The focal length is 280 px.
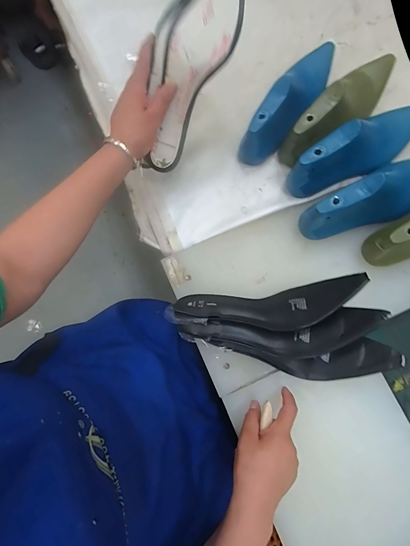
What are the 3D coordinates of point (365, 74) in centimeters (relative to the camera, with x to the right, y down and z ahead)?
(30.0, -37.3, 52.3)

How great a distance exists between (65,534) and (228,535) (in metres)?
0.19

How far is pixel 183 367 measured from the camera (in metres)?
0.50

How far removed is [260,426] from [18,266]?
379 millimetres

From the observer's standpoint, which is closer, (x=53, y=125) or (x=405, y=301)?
(x=405, y=301)

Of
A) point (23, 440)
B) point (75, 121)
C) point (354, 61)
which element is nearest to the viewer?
point (23, 440)

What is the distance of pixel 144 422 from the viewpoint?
14.34 inches

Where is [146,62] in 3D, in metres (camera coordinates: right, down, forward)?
(-0.080, -0.286, 0.378)

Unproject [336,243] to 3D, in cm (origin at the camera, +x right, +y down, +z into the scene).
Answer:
(23.0, -5.2, 48.7)

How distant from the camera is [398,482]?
0.41 m

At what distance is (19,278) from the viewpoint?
359mm

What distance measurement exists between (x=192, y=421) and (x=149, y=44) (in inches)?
22.24

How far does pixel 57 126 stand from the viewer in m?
1.72

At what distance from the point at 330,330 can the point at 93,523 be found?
1.112ft

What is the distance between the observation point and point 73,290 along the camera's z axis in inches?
52.79

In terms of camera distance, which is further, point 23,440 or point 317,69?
point 317,69

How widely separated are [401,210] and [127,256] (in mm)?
1164

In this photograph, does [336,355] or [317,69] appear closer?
[336,355]

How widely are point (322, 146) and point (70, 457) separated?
0.50 metres

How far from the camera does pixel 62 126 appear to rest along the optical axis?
5.612 ft

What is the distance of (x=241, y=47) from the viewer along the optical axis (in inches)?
22.17

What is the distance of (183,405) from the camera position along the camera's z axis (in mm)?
478

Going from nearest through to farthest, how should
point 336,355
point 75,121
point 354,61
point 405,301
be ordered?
1. point 336,355
2. point 405,301
3. point 354,61
4. point 75,121
